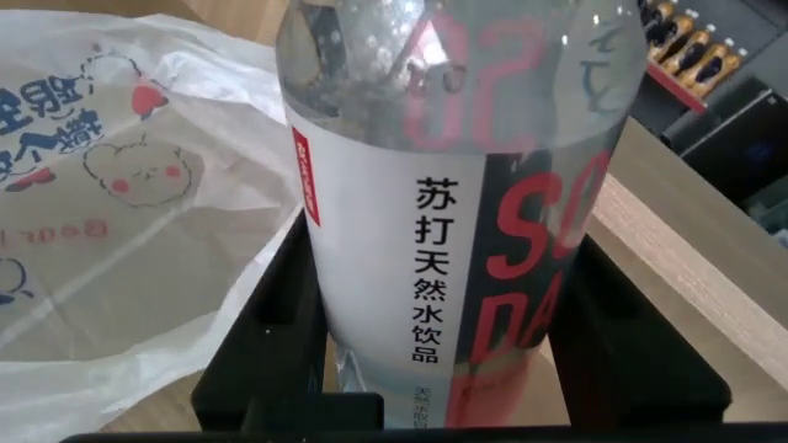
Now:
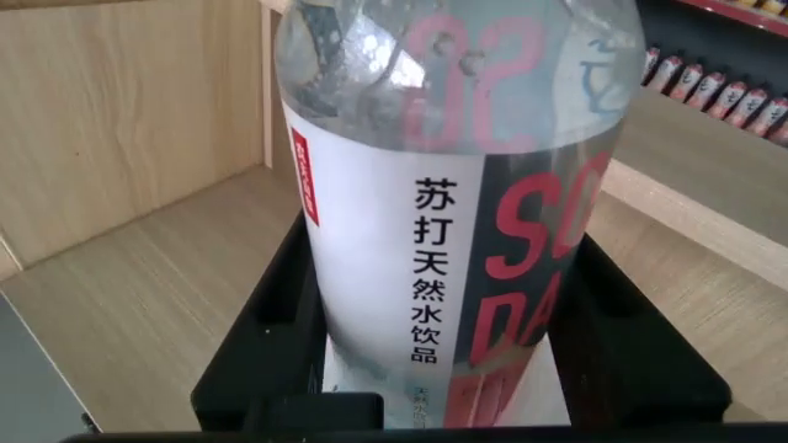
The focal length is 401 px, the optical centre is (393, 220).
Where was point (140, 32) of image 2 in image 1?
out of view
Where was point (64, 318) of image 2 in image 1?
out of view
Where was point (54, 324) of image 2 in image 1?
out of view
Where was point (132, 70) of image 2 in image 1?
out of view
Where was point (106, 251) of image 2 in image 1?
out of view
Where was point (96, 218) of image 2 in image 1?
out of view
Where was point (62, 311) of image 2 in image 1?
out of view
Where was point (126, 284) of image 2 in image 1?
out of view
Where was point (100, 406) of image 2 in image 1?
out of view
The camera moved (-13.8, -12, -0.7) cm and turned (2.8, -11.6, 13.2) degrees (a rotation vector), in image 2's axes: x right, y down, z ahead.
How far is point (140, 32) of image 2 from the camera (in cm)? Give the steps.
Same point in image 1: out of view, so can't triangulate
Depth ≈ 39.0 cm
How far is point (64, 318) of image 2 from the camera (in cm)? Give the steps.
Same point in image 1: out of view, so can't triangulate
Depth ≈ 37.1 cm
